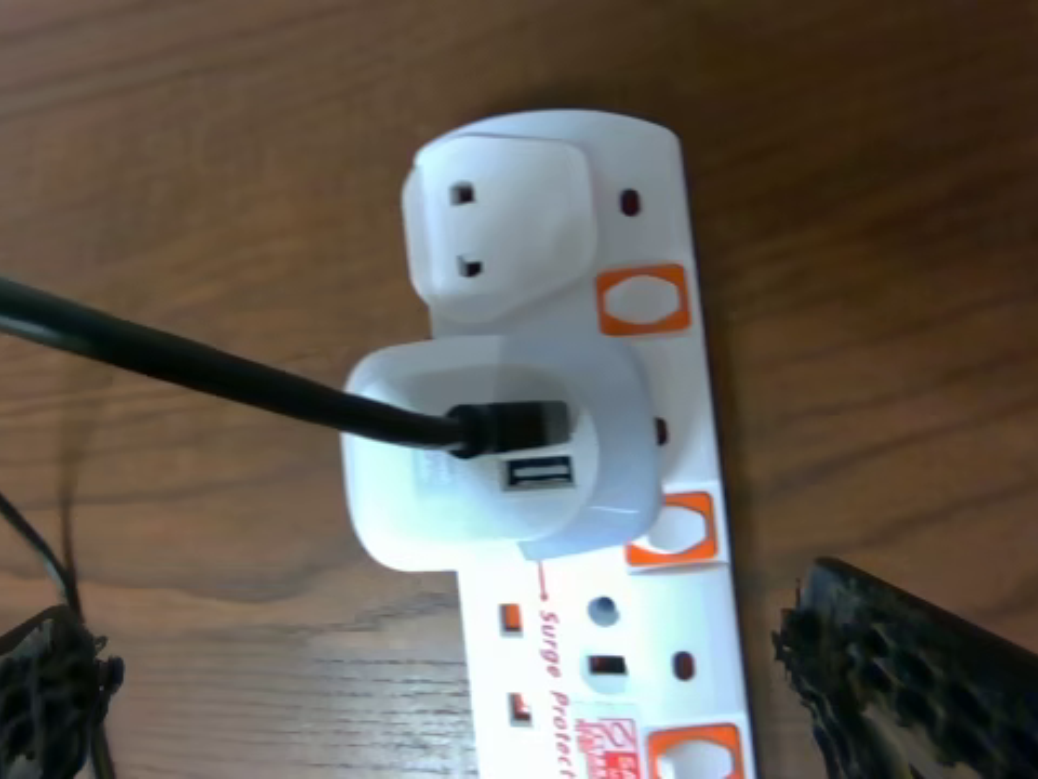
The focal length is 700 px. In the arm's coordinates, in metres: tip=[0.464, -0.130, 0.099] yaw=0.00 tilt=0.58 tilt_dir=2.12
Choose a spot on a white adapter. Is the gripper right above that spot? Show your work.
White adapter: pixel (546, 202)
Going straight down, the gripper lands at: (499, 571)
Gap right in the picture ≈ 0.006 m
Gap up in the picture ≈ 0.083 m
Picture right, in the arm's axes = (cos(yaw), sin(yaw)) = (cos(0.00), sin(0.00)) = (1.000, 0.000)
Picture up, in the arm's axes = (-sin(yaw), cos(yaw)) = (0.000, 1.000)
Move = gap right * picture right + gap up * picture up = 0.006 * (1.000, 0.000) + 0.083 * (0.000, 1.000) = (0.006, 0.083) m
New position = tip + move = (0.464, -0.130) + (0.006, 0.083) = (0.470, -0.047) m
Length of the move = sqrt(0.006^2 + 0.083^2) = 0.083 m
Lined up (within 0.02 m)? 0.083 >= 0.02, so no
